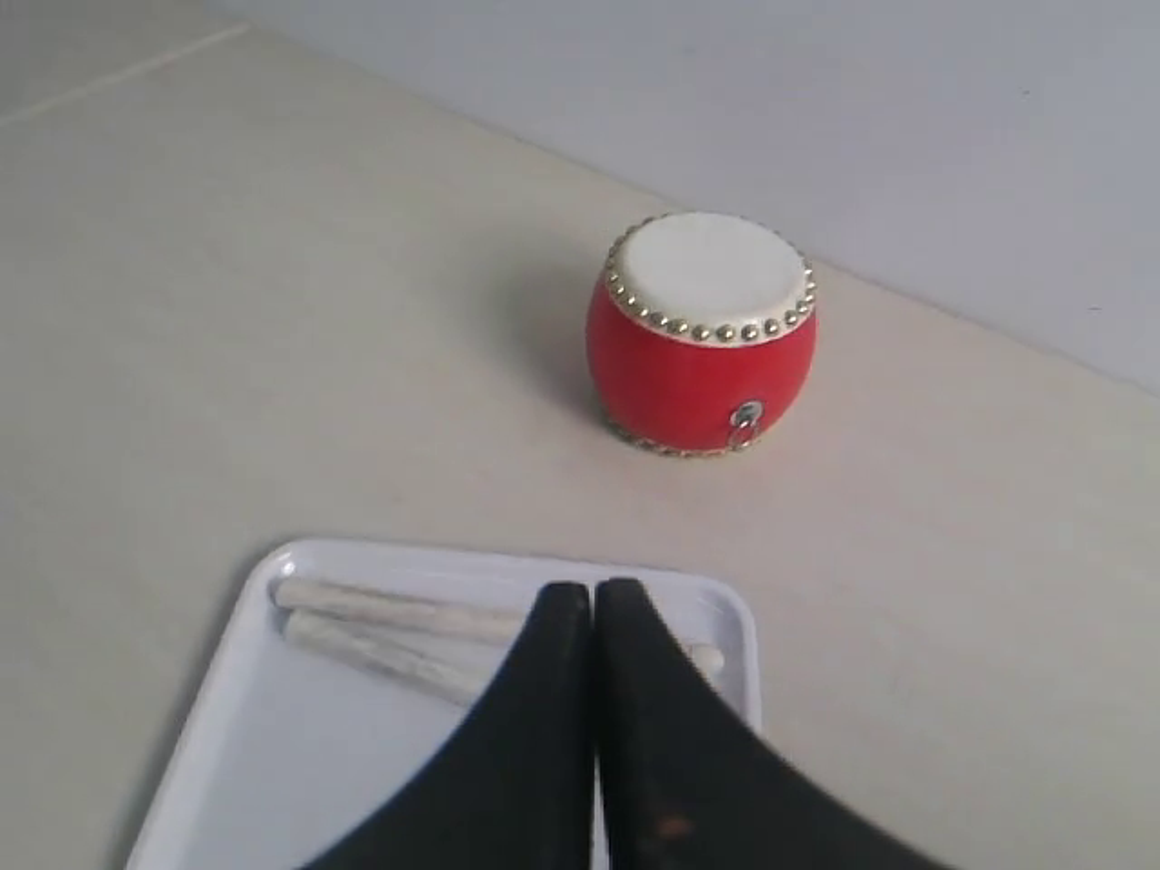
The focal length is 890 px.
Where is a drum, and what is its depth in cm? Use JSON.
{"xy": [702, 321], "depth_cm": 47.7}
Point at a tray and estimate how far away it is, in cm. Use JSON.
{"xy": [299, 742], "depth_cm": 41.3}
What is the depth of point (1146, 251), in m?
0.550
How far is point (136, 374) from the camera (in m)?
0.580
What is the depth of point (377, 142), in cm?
80.4
